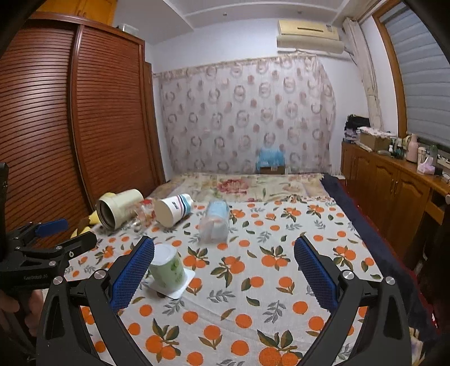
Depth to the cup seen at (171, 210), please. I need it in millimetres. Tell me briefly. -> It's 370 mm away.
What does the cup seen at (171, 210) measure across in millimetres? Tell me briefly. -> Looks like 61 mm.
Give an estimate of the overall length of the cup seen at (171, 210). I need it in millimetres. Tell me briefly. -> Maybe 94 mm.
